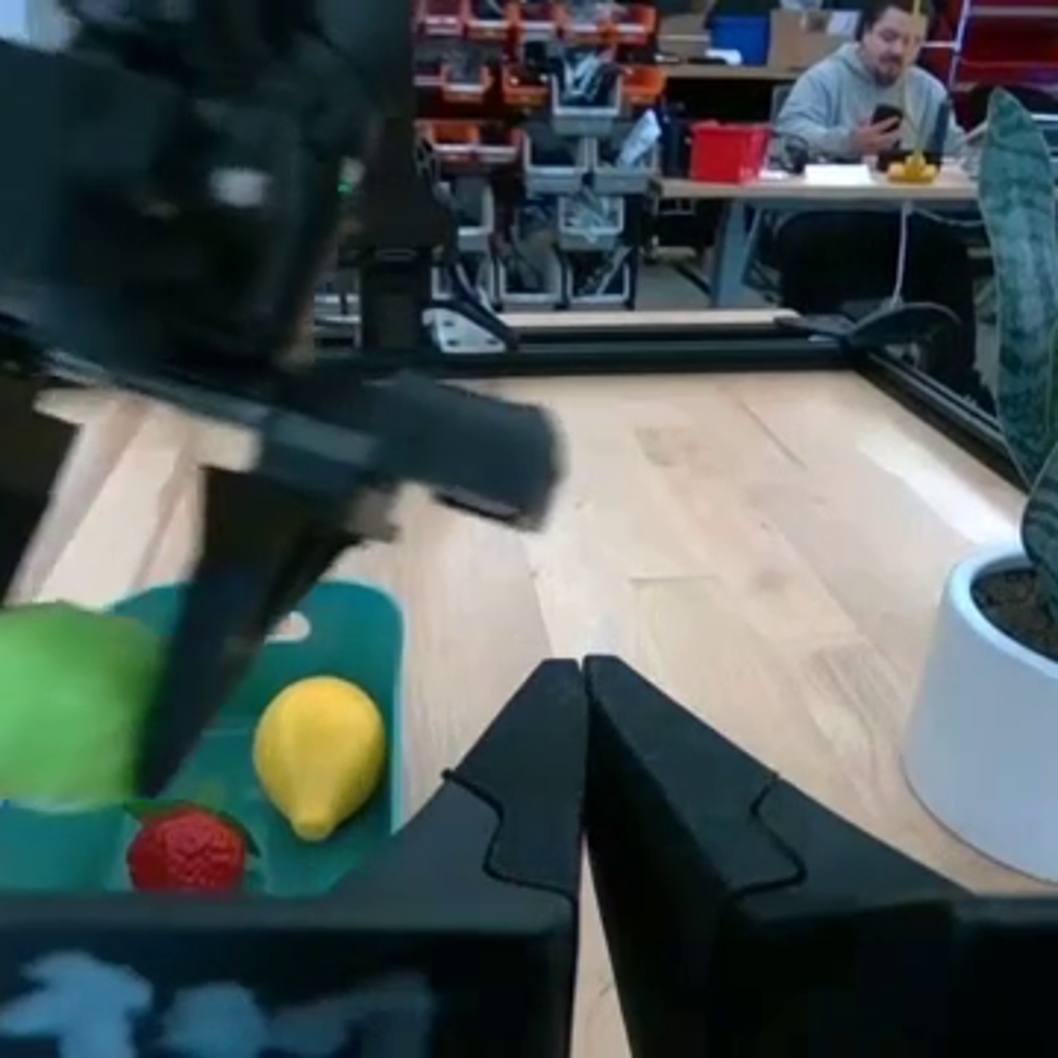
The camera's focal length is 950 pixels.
the yellow toy lemon at (318,747) aperture needed = 0.044 m
camera-to-small teal-blue rectangular plastic tub at (39,853) distance = 0.277 m
measured distance the small teal-blue rectangular plastic tub at (39,853) to the red strawberry at (189,850) = 0.045 m
